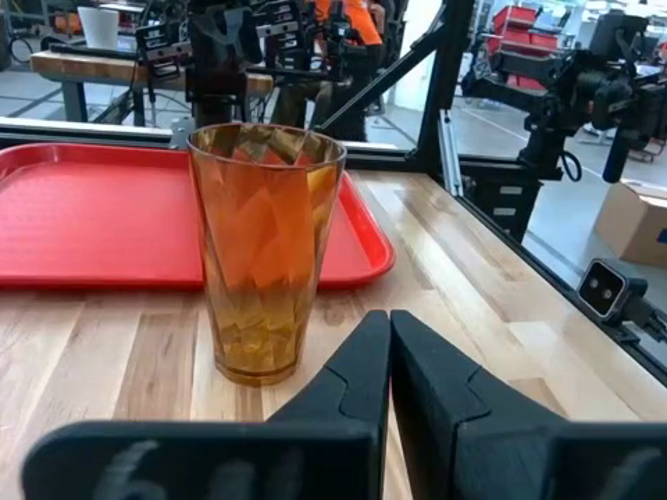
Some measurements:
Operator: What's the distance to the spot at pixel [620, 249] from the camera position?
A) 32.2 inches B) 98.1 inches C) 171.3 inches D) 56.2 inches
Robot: B
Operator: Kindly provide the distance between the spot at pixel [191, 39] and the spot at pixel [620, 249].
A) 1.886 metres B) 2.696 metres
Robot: B
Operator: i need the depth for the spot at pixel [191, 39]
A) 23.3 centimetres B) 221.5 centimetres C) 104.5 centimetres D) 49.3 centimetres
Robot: D
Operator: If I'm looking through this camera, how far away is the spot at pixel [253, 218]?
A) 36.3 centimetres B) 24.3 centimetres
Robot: B
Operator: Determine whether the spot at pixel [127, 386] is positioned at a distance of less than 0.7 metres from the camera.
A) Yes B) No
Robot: A
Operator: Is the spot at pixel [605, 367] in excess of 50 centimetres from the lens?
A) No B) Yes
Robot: A
